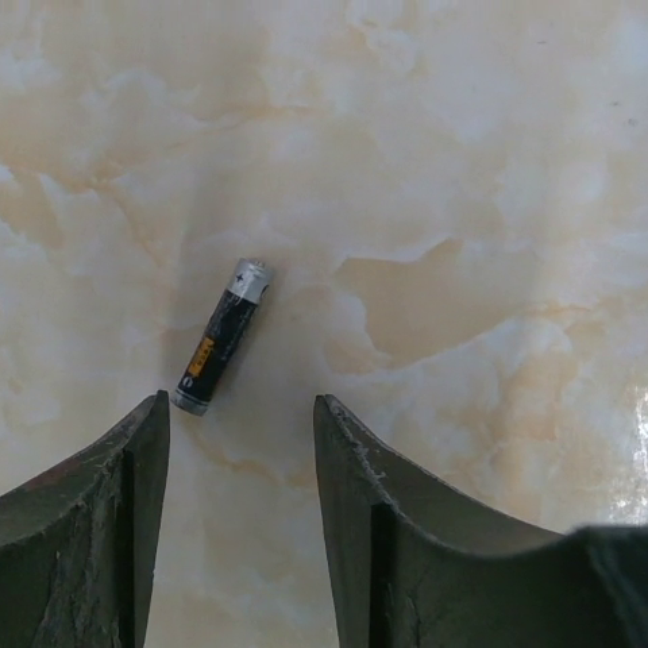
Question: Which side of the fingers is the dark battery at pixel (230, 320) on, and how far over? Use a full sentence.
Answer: The horizontal offset in the image from the tool tip to the dark battery at pixel (230, 320) is 0.1 inches left.

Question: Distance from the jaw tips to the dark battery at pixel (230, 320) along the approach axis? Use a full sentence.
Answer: The remaining forward travel before the fingers are even with the dark battery at pixel (230, 320) is 0.7 inches.

